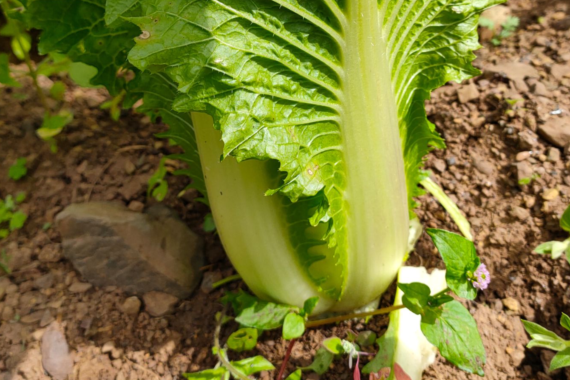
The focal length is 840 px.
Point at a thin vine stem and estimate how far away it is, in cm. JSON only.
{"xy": [352, 316], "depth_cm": 47.2}
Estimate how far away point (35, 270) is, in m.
0.542
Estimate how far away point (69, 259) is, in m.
0.540
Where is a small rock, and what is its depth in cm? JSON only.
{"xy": [132, 248], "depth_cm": 52.0}
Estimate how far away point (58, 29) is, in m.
0.468
